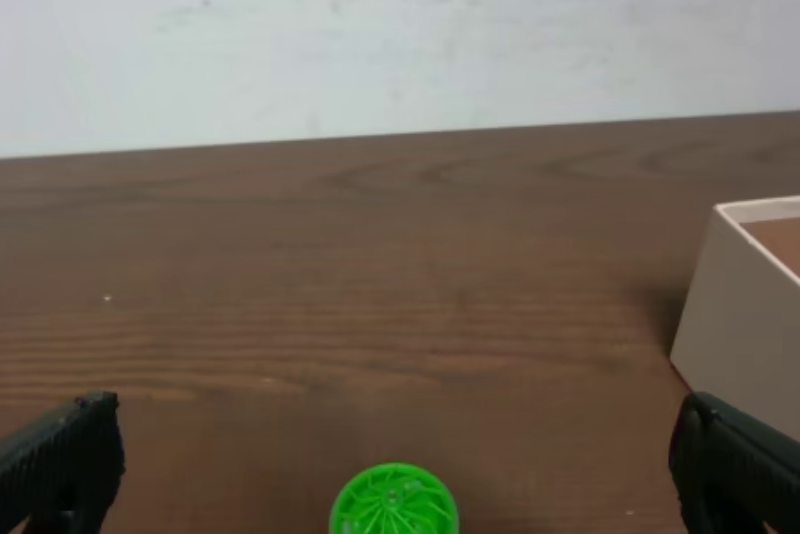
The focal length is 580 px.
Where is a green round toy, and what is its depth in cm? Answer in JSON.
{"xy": [393, 504], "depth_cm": 22.7}
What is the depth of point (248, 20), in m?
0.552
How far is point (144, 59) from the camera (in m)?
0.568
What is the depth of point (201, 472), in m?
0.279
